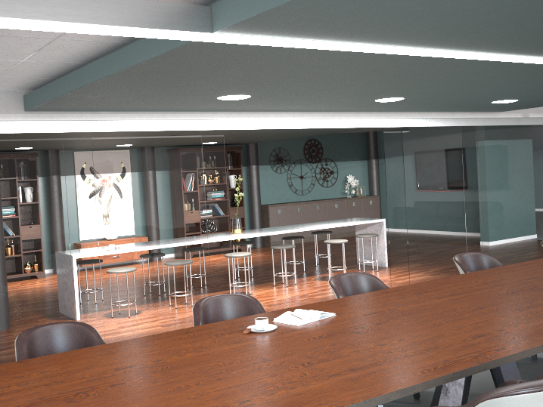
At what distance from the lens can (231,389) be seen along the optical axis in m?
2.37

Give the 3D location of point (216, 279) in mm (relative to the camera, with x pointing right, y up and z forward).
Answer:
(-504, -701, 6155)

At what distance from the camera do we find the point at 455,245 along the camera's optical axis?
8.00 m

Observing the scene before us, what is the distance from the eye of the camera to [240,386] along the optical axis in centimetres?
239

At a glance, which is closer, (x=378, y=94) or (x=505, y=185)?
(x=378, y=94)

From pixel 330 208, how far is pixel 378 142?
6.99 feet

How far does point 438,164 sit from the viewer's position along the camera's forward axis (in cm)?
782

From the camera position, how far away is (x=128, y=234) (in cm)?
565

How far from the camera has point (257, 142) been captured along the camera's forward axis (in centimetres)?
1251

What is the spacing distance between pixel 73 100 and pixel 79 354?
215 cm

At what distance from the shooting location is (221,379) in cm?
249

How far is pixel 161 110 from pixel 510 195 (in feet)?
16.4

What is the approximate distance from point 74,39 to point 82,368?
65.0 inches

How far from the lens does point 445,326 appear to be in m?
3.12

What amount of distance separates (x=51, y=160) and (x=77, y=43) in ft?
6.61

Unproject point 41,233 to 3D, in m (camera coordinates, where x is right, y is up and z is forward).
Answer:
(-1.81, -0.24, 5.23)

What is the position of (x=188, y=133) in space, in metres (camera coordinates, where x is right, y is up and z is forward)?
(-0.74, 0.63, 5.97)

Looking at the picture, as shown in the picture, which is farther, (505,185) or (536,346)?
(505,185)

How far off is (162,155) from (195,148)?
1.08 ft

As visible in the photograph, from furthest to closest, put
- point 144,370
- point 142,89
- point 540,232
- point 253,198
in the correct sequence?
point 253,198 → point 540,232 → point 142,89 → point 144,370

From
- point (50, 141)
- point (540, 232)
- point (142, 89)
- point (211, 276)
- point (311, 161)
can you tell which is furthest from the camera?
point (311, 161)

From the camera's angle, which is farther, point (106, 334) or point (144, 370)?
point (106, 334)

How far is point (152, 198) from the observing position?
577 cm
